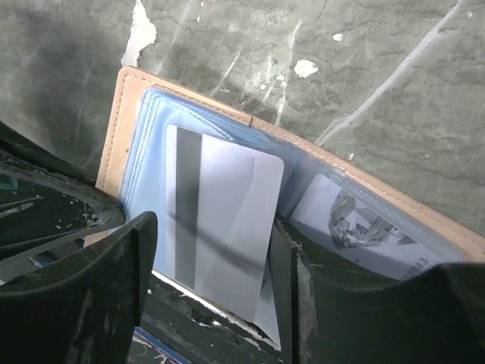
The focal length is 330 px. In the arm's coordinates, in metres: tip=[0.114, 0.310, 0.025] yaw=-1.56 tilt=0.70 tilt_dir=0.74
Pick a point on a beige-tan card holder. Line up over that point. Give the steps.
Beige-tan card holder: pixel (478, 249)
Going straight down, the gripper lands at: (211, 221)
Gap right in the image ~ 0.101 m
Gap up in the image ~ 0.005 m (as if seen from straight overhead; perspective puts the point's pixel below the landing spot)
Image right, in the arm's axes = (cos(yaw), sin(yaw)) = (cos(-1.56), sin(-1.56)) = (0.011, -1.000)
Image up, in the arm's axes = (-sin(yaw), cos(yaw)) = (1.000, 0.011)
Move = gap right * image right + gap up * image up = 0.101 * (0.011, -1.000) + 0.005 * (1.000, 0.011) = (0.006, -0.101) m
Goal = tip + move = (0.114, 0.310) + (0.006, -0.101) = (0.120, 0.209) m
Length of the move = sqrt(0.006**2 + (-0.101)**2) = 0.101 m
Lined up before the move (within 0.02 m)? 0.101 >= 0.02, so no
